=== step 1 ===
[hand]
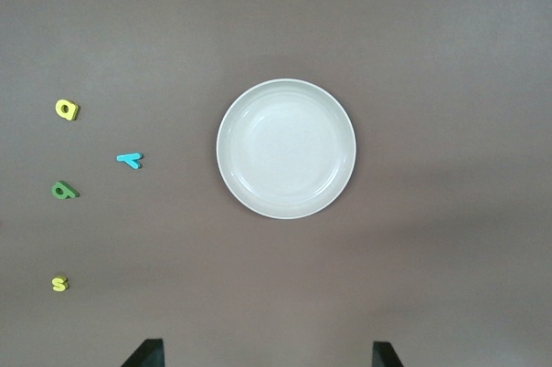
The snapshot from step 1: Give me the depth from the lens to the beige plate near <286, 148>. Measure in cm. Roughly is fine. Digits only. 52
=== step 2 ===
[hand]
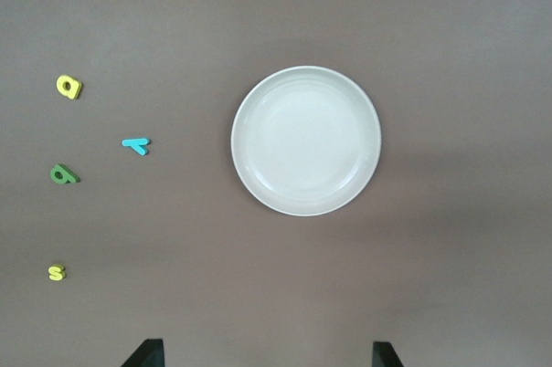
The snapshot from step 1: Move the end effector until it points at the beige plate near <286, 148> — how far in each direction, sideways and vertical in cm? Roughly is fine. right: 0 / up: 12
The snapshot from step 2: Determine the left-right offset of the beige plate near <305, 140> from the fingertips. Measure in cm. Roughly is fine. right: 3
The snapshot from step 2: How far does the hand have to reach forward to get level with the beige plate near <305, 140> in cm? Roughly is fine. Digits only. 34
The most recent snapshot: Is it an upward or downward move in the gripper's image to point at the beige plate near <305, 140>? up
